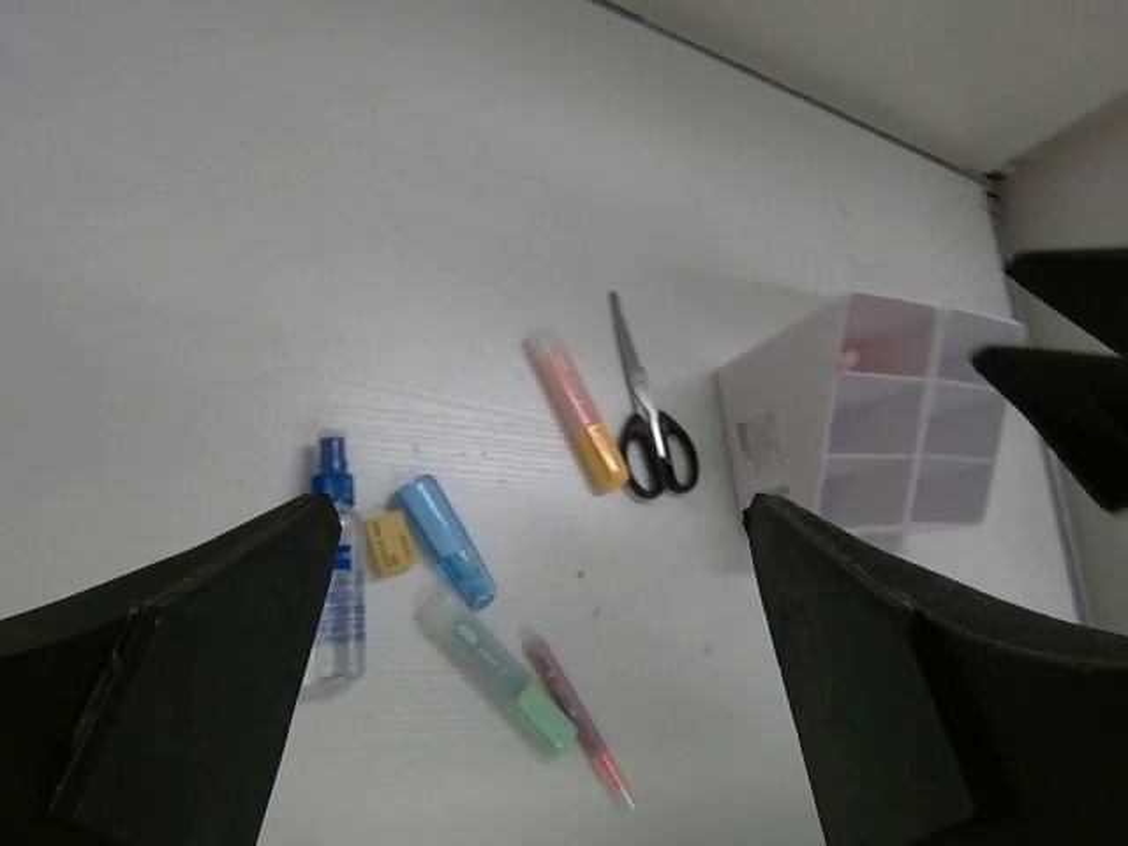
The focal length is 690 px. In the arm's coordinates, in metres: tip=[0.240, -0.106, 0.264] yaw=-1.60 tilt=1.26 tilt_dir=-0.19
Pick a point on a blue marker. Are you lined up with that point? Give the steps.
Blue marker: pixel (436, 527)
Going straight down, the gripper lands at: (351, 599)
Gap right in the image ≈ 0.046 m
Gap up in the image ≈ 0.042 m
Image right, in the arm's axes = (cos(yaw), sin(yaw)) = (cos(-1.60), sin(-1.60)) = (-0.029, -1.000)
Image up, in the arm's axes = (-sin(yaw), cos(yaw)) = (1.000, -0.029)
Move = gap right × image right + gap up × image up = 0.046 × (-0.029, -1.000) + 0.042 × (1.000, -0.029) = (0.041, -0.047) m
New position = tip + move = (0.240, -0.106) + (0.041, -0.047) = (0.281, -0.153) m
Distance to move = √(0.041² + (-0.047)²) = 0.062 m
Lined up (within 0.02 m)? 0.062 ≥ 0.02, so no
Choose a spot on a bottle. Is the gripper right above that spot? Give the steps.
Bottle: pixel (339, 644)
Going straight down, the gripper lands at: (351, 599)
Gap right in the image ≈ -0.003 m
Gap up in the image ≈ -0.022 m
Image right, in the arm's axes = (cos(yaw), sin(yaw)) = (cos(-1.60), sin(-1.60)) = (-0.029, -1.000)
Image up, in the arm's axes = (-sin(yaw), cos(yaw)) = (1.000, -0.029)
Move = gap right × image right + gap up × image up = -0.003 × (-0.029, -1.000) + (-0.022) × (1.000, -0.029) = (-0.022, 0.004) m
New position = tip + move = (0.240, -0.106) + (-0.022, 0.004) = (0.218, -0.102) m
Distance to move = √((-0.022)² + 0.004²) = 0.022 m
Lined up (within 0.02 m)? 0.022 ≥ 0.02, so no
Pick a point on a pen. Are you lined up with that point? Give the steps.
Pen: pixel (593, 744)
Going straight down, the gripper lands at: (351, 599)
Gap right in the image ≈ 0.151 m
Gap up in the image ≈ -0.078 m
Image right, in the arm's axes = (cos(yaw), sin(yaw)) = (cos(-1.60), sin(-1.60)) = (-0.029, -1.000)
Image up, in the arm's axes = (-sin(yaw), cos(yaw)) = (1.000, -0.029)
Move = gap right × image right + gap up × image up = 0.151 × (-0.029, -1.000) + (-0.078) × (1.000, -0.029) = (-0.082, -0.149) m
New position = tip + move = (0.240, -0.106) + (-0.082, -0.149) = (0.158, -0.255) m
Distance to move = √((-0.082)² + (-0.149)²) = 0.170 m
Lined up (within 0.02 m)? 0.170 ≥ 0.02, so no
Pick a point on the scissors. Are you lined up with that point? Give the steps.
Scissors: pixel (653, 430)
Going straight down, the gripper lands at: (351, 599)
Gap right in the image ≈ 0.200 m
Gap up in the image ≈ 0.125 m
Image right, in the arm's axes = (cos(yaw), sin(yaw)) = (cos(-1.60), sin(-1.60)) = (-0.029, -1.000)
Image up, in the arm's axes = (-sin(yaw), cos(yaw)) = (1.000, -0.029)
Move = gap right × image right + gap up × image up = 0.200 × (-0.029, -1.000) + 0.125 × (1.000, -0.029) = (0.119, -0.204) m
New position = tip + move = (0.240, -0.106) + (0.119, -0.204) = (0.359, -0.310) m
Distance to move = √(0.119² + (-0.204)²) = 0.236 m
Lined up (within 0.02 m)? 0.236 ≥ 0.02, so no
